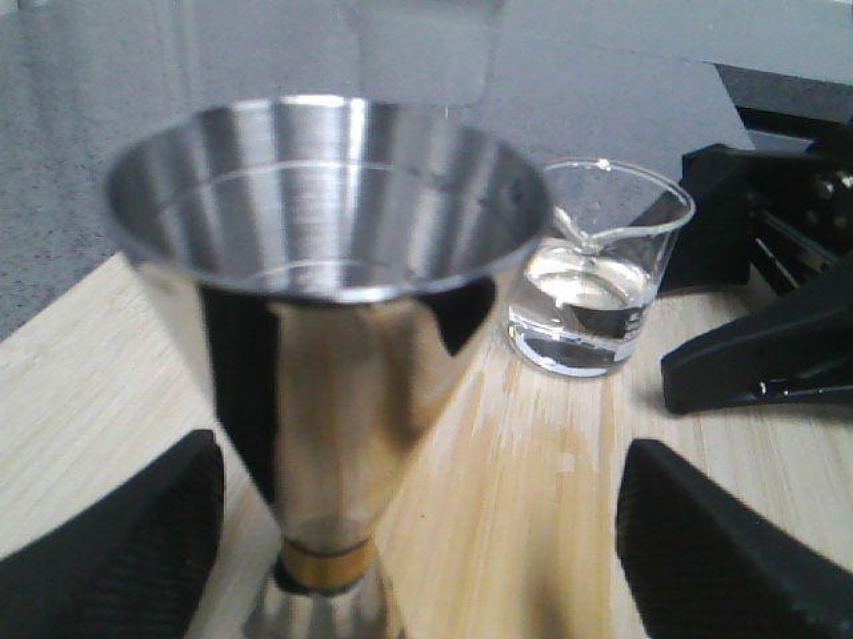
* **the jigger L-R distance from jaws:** left: 0.014 metres
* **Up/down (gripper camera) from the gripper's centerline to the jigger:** up
